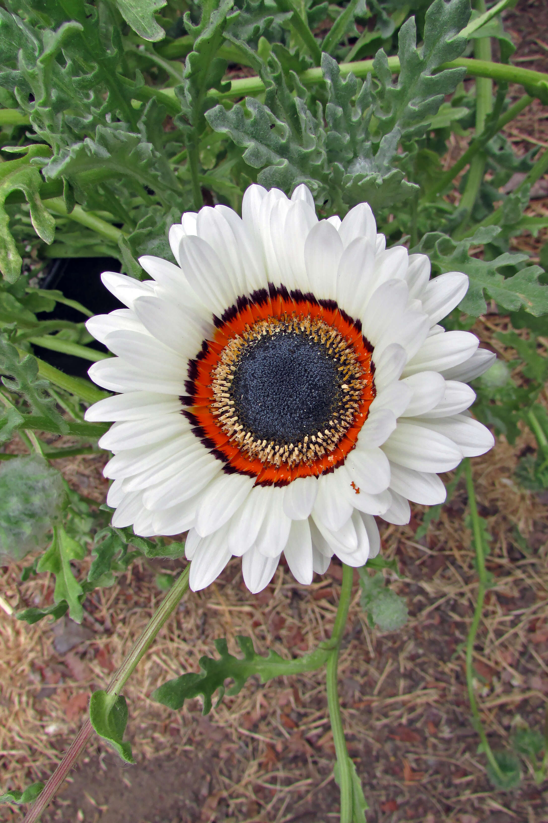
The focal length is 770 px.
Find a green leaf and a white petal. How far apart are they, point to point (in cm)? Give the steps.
Green leaf: pixel (219, 675), depth ≈ 18.3 cm
White petal: pixel (132, 378), depth ≈ 14.4 cm
Difference in the image plane ≈ 7.1 cm
Depth difference = 18.3 - 14.4 = 3.9 cm
Distance = √(difference in the image plane² + depth difference²) = √(7.1² + 3.9²) = 8.1 cm
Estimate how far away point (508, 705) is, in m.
0.248
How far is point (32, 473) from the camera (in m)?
0.159
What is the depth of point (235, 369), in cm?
16.6
